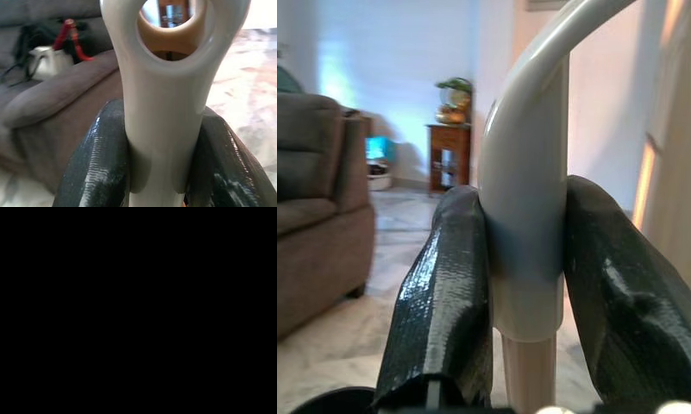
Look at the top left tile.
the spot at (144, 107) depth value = 6.0 centimetres
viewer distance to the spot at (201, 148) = 7.0 centimetres
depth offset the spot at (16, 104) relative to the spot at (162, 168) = 83.0 centimetres
